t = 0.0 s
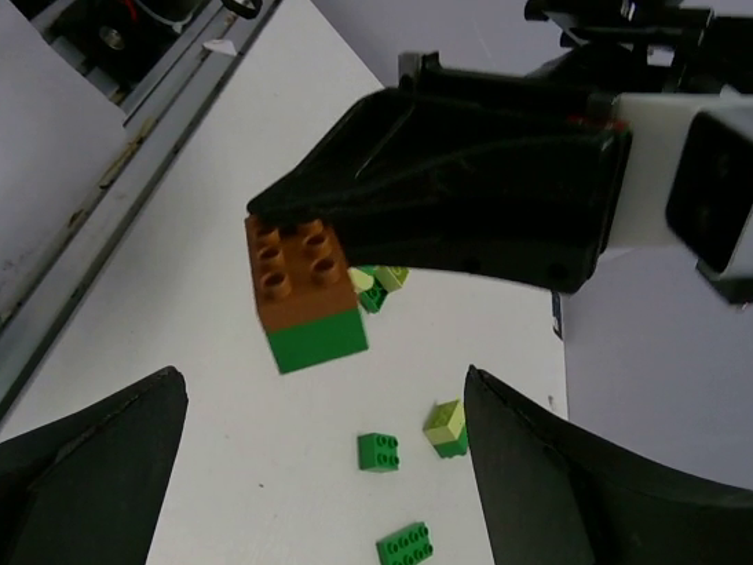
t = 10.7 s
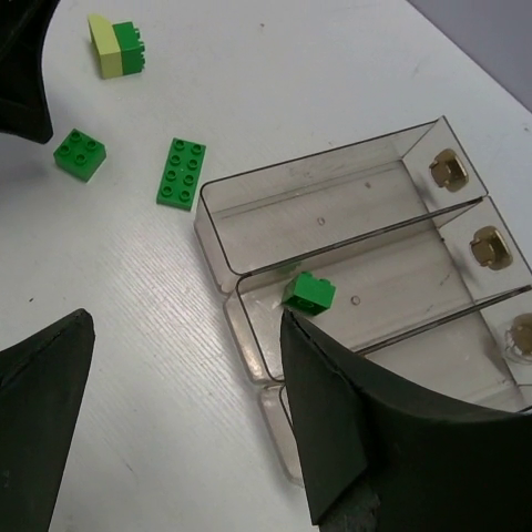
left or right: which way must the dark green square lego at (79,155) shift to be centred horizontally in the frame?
right

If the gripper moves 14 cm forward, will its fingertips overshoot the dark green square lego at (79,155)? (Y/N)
N

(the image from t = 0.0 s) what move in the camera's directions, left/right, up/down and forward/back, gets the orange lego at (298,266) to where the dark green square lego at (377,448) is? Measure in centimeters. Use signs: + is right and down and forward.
4.5, 13.2, 30.9

